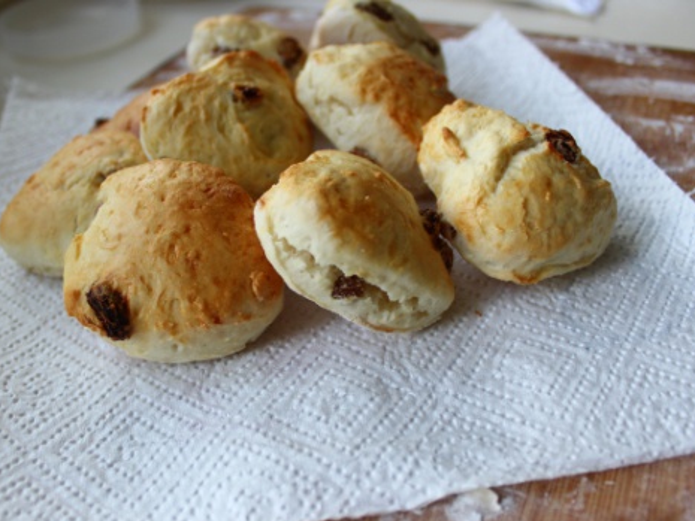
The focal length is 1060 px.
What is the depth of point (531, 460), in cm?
27.5
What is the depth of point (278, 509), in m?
0.270
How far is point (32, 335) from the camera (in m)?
0.334
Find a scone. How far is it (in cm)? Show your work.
Position in the image: (172, 264)
Edges: (91, 223), (274, 318)
Apparent size = √((274 − 91)² + (318 − 223)²) = 206 px
Real size ≈ 6.0 cm
Depth = focal length × real size / apparent size = 1060 × 6.0 / 206 = 30.9 cm
